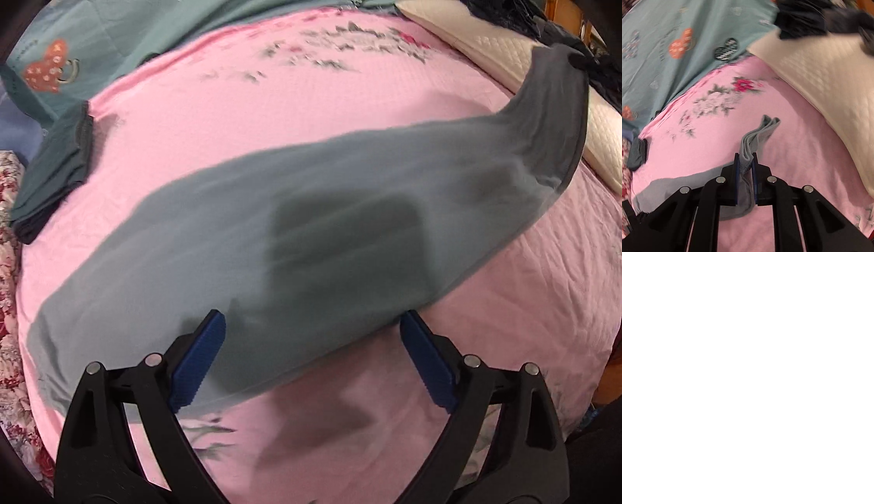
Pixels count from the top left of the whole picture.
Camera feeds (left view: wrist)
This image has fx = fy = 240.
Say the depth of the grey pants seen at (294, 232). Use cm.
14.8cm.

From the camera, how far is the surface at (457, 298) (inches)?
4.8in.

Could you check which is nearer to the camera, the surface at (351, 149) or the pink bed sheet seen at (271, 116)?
The surface at (351, 149).

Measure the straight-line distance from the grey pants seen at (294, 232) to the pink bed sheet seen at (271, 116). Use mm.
138mm.

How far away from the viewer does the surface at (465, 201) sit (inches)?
5.8in.

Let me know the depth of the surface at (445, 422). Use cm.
8.9cm.

